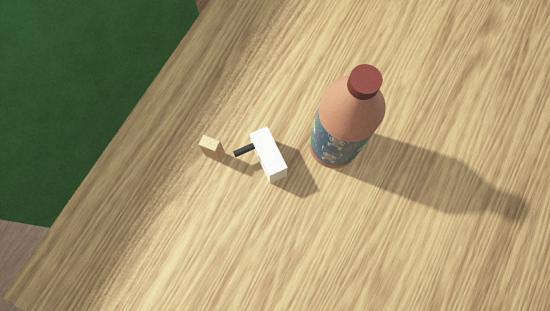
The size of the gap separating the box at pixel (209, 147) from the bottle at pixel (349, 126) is 118 mm.
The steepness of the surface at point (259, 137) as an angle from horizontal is 0°.
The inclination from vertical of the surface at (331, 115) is 29°.
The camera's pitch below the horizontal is 74°.
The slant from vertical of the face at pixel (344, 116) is 29°.
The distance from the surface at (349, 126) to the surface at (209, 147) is 184 mm.
